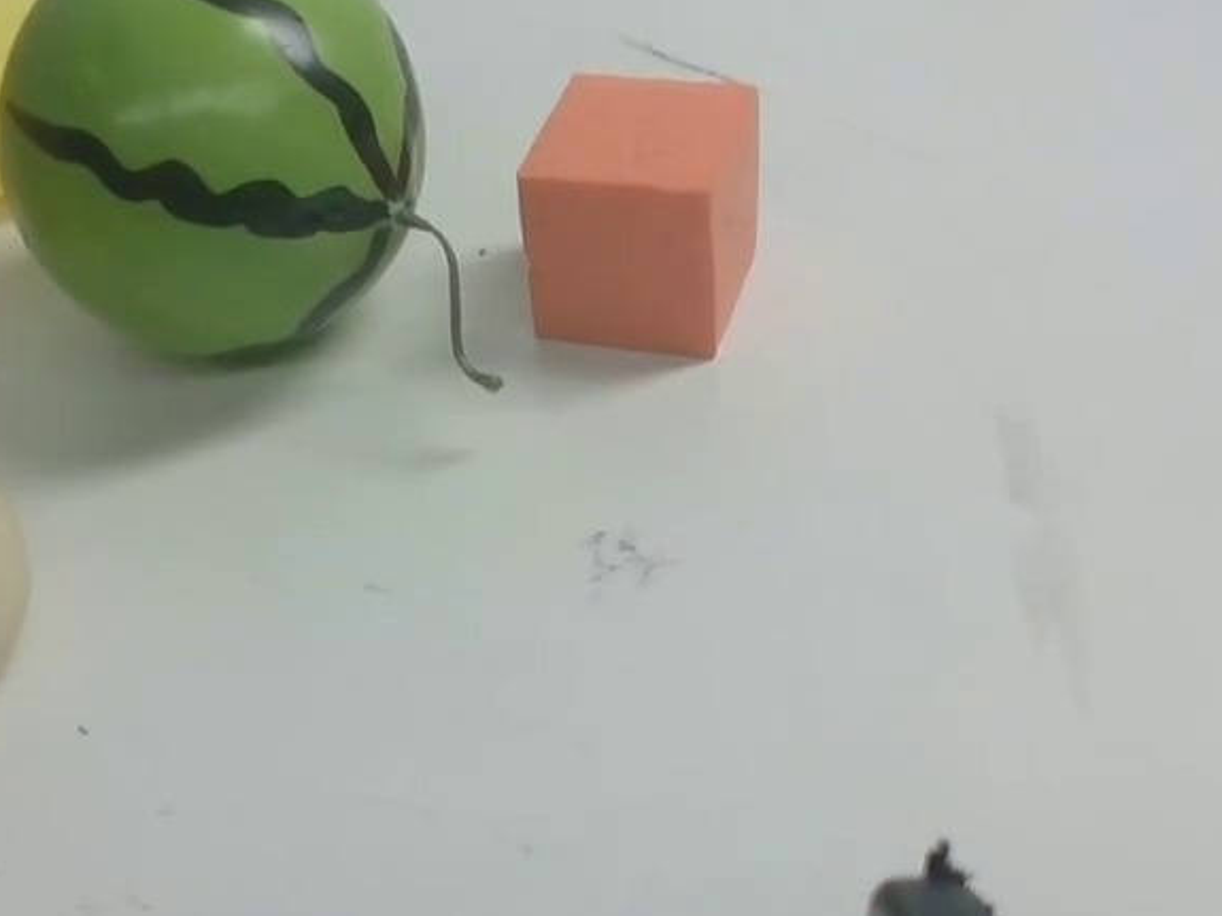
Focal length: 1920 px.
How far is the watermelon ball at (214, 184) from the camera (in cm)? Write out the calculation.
True size ≈ 7.2 cm
Edges: (25, 236), (422, 127)
Size in the image = √((422 - 25)² + (236 - 127)²) = 412 px
Distance = focal length × true size / size in the image = 1920 × 7.2 / 412 = 33.6 cm
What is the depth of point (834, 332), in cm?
34.9
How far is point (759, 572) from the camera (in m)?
0.311
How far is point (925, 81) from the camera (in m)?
0.398
